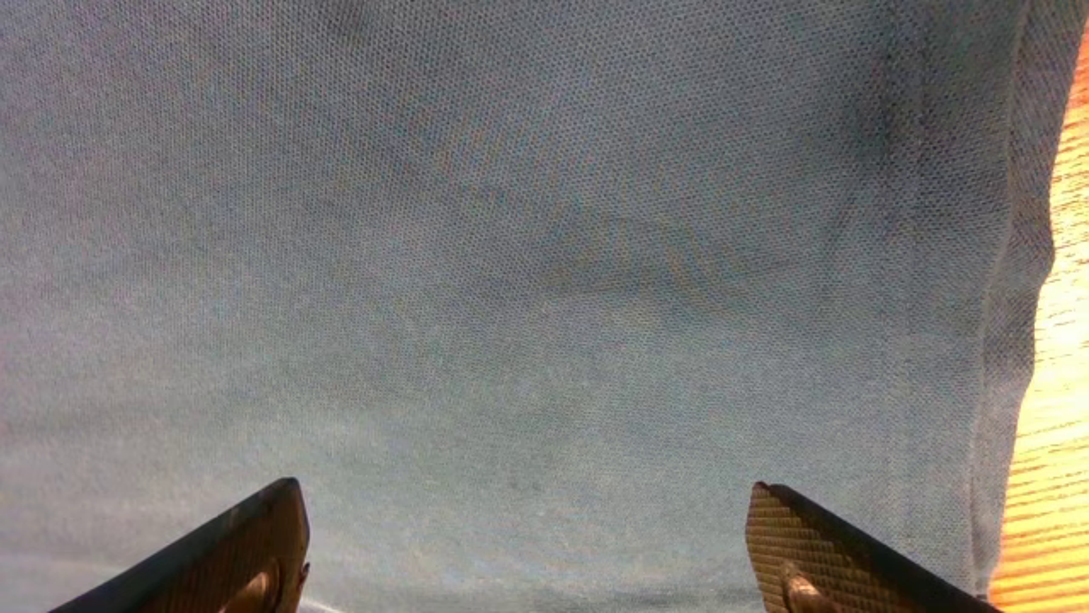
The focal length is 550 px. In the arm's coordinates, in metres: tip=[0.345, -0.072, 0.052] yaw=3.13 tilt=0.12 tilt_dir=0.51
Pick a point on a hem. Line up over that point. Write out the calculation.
Hem: pixel (1018, 341)
Going straight down, the gripper lands at: (564, 324)
Offset right in the picture ≈ 0.114 m
Offset up in the picture ≈ 0.003 m
Picture right, in the arm's axes = (cos(yaw), sin(yaw)) = (cos(3.13), sin(3.13)) = (-1.000, 0.012)
Picture up, in the arm's axes = (-sin(yaw), cos(yaw)) = (-0.012, -1.000)
Move = offset right · picture right + offset up · picture up = 0.114 · (-1.000, 0.012) + 0.003 · (-0.012, -1.000) = (-0.114, -0.002) m
Goal = tip + move = (0.345, -0.072) + (-0.114, -0.002) = (0.231, -0.074) m
Length of the move = √((-0.114)² + (-0.002)²) = 0.114 m
Lined up to begin with (within 0.02 m)? 0.114 ≥ 0.02, so no
